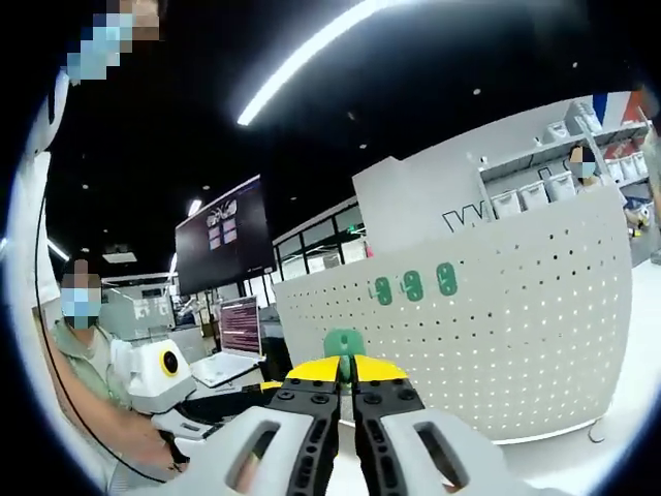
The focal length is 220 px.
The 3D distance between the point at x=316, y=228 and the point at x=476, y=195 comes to 3.3 metres.
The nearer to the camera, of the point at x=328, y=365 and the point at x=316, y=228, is the point at x=328, y=365.
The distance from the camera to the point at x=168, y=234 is 3.2 metres.
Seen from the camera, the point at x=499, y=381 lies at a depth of 0.2 metres.
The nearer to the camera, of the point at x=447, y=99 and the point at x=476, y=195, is the point at x=447, y=99.
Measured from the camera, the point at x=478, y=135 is 2.1 metres away.
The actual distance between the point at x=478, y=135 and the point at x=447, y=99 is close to 0.7 metres.
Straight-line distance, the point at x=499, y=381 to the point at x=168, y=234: 4.7 metres.
